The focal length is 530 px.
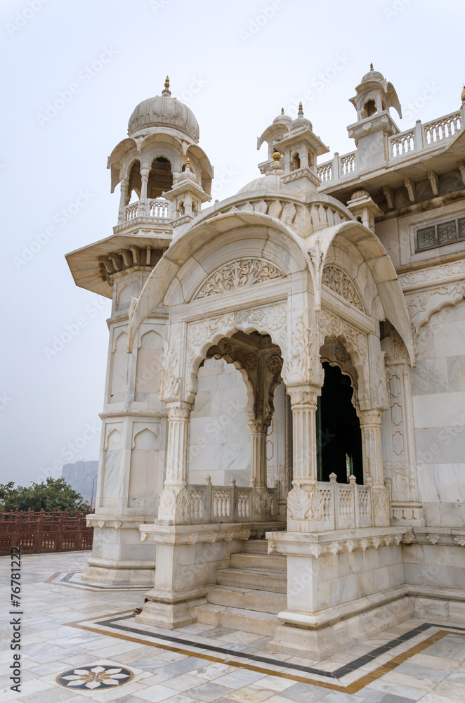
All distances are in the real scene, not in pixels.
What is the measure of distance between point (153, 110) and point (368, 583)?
12.1 meters

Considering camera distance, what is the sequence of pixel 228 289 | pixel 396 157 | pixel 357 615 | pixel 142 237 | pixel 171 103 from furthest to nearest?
pixel 171 103, pixel 142 237, pixel 396 157, pixel 228 289, pixel 357 615

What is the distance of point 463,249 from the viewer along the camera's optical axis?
8430mm

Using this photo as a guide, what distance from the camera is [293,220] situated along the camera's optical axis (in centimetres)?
734

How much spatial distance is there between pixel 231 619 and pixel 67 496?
2374 cm

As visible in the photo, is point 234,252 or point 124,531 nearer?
point 234,252

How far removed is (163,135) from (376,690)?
12.1 meters

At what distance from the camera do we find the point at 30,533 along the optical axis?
15.9 meters

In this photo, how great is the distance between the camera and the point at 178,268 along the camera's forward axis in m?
8.21

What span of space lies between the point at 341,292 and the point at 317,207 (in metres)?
1.27

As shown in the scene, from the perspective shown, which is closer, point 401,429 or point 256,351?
point 401,429

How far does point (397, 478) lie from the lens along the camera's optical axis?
8.35 metres

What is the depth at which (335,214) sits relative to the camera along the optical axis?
7652 mm

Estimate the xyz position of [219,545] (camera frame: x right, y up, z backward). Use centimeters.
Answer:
(-19, -289, -785)

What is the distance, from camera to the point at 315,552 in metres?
5.77

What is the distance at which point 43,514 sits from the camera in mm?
16750

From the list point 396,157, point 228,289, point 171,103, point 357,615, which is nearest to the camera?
point 357,615

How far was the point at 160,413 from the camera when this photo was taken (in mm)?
10992

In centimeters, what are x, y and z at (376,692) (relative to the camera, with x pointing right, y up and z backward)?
(129, -304, -471)

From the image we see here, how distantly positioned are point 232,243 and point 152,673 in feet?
18.0

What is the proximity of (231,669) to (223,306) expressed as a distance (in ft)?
14.7

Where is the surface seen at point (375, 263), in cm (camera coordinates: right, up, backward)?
(224, 138, -823)
